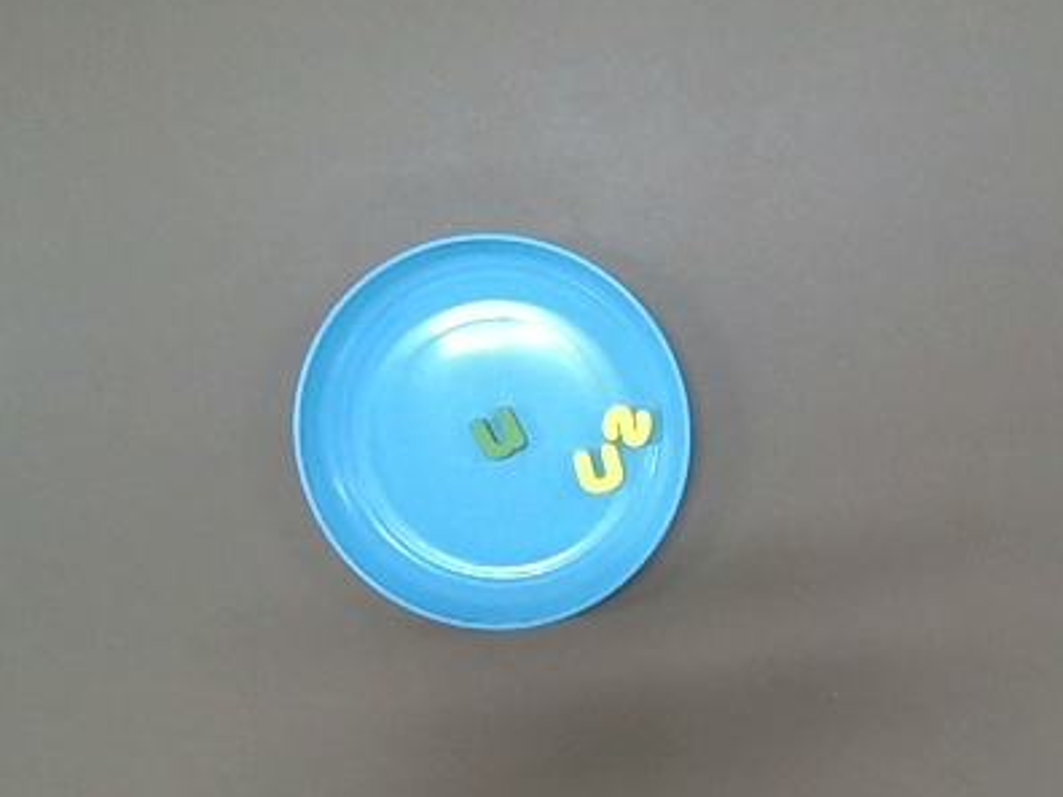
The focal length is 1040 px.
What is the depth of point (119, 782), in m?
0.572
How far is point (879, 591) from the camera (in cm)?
55.6
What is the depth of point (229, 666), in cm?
56.2
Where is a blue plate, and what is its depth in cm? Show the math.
Position in the image: (492, 425)
Endpoints: (404, 256), (582, 611)
Size in pixels = sqrt((582 - 404)^2 + (611 - 256)^2) = 397 px
Real size ≈ 19.7 cm
Depth = focal length * real size / size in pixels = 1040 * 19.7 / 397 = 51.6 cm
